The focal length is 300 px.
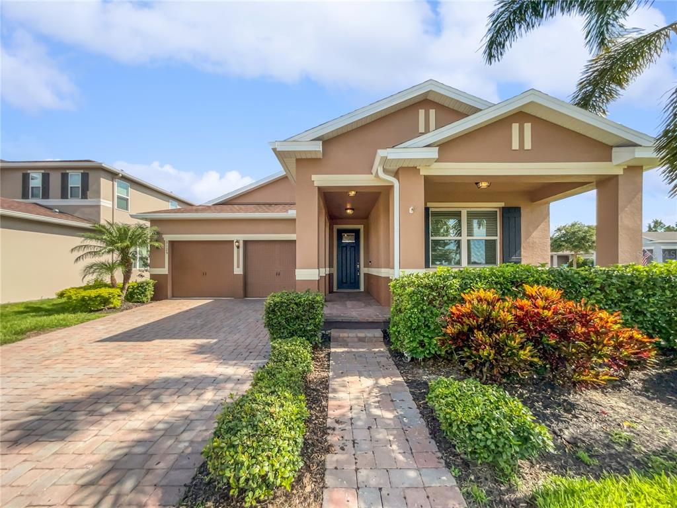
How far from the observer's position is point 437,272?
4.77 meters

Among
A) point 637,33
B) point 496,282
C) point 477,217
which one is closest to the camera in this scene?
point 496,282

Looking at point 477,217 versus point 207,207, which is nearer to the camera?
point 477,217

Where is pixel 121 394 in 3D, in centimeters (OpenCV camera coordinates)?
(-278, 180, 381)

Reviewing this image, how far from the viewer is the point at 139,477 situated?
2385 mm

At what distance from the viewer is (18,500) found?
219 centimetres

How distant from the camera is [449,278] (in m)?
4.55

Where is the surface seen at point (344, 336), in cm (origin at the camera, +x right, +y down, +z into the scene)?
(12, 155, 561)

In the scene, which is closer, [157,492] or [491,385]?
[157,492]

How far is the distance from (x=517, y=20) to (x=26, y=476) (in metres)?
10.2

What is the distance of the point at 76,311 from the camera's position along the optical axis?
31.2ft

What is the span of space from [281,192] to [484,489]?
14.1 metres

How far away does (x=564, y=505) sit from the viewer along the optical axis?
1931 millimetres

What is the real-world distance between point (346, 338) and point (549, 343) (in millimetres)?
3199

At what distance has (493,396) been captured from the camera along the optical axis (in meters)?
2.69

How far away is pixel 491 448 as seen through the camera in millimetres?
2217

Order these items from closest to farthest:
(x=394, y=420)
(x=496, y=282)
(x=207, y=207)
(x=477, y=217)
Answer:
(x=394, y=420), (x=496, y=282), (x=477, y=217), (x=207, y=207)

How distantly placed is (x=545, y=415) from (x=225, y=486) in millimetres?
3011

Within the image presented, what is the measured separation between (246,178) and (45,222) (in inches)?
699

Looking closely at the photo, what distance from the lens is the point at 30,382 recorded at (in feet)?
13.8

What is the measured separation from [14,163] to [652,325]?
24.3m

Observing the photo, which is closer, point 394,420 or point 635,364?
point 394,420

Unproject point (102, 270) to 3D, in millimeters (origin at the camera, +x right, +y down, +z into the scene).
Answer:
(-8266, 590, 10398)
